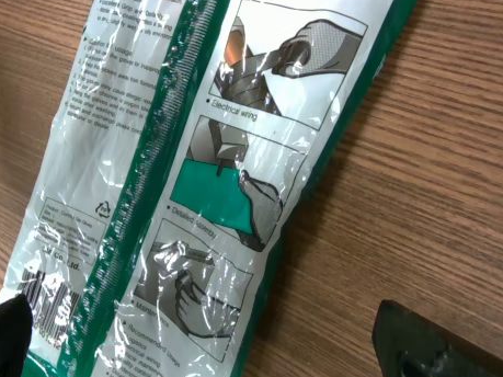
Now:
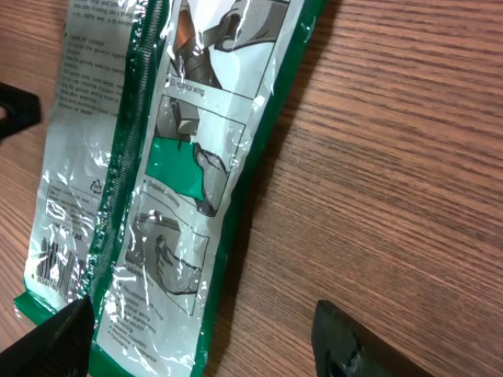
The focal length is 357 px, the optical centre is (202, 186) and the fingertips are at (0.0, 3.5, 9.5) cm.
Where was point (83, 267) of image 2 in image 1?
[77, 302]
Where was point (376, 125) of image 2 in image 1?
[438, 167]
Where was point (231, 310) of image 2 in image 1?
[260, 356]
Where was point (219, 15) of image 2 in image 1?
[279, 40]
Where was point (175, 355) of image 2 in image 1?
out of view
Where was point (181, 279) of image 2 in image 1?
[212, 320]
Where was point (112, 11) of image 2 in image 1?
[147, 21]
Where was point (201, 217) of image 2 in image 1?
[245, 251]
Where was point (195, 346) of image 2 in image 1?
out of view
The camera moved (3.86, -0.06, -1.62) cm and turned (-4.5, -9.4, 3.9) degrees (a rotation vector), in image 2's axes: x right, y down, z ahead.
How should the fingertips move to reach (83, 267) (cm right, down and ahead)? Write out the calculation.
Match in image 1: (77, 302)
Lens distortion: small
Corrected for the turn = (77, 302) rotated by (4.5, 9.4, -3.9) degrees = (148, 273)
Shift in x = 148 - 83 = 65 px
Pixels from centre = 148 - 202 = -54 px
Depth = (focal length * move right - pixels from centre * move ahead) / shift = (357 * 3.86 - (-54) * (-1.62)) / 65 = (1378.02 - 87.48) / 65 = 1290.54 / 65 = 19.9 cm
Right of the camera = (x - centre x) * depth / focal length = (83 - 202) * 19.9 / 357 = -6.6 cm
Down from the camera = (y - centre y) * depth / focal length = (267 - 186) * 19.9 / 357 = 4.5 cm
From the fingertips = (right, down, depth) - fingertips = (-6.6, 4.5, 19.9) - (0.0, 3.5, 9.5) = (-6.6, 1.0, 10.4) cm
Between the fingers? no
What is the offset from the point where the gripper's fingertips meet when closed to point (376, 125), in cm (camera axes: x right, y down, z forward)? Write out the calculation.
Match in image 1: (438, 167)
Lens distortion: small
Corrected for the turn = (438, 167) rotated by (4.5, 9.4, -3.9) degrees = (533, 113)
Shift in x = 533 - 376 = 157 px
Pixels from centre = 533 - 202 = 331 px
Depth = (focal length * move right - pixels from centre * move ahead) / shift = (357 * 3.86 - 331 * (-1.62)) / 157 = (1378.02 - (-536.22)) / 157 = 1914.24 / 157 = 12.2 cm
Right of the camera = (x - centre x) * depth / focal length = (376 - 202) * 12.2 / 357 = 5.9 cm
Down from the camera = (y - centre y) * depth / focal length = (125 - 186) * 12.2 / 357 = -2.1 cm
From the fingertips = (right, down, depth) - fingertips = (5.9, -2.1, 12.2) - (0.0, 3.5, 9.5) = (5.9, -5.6, 2.7) cm
Between the fingers? no
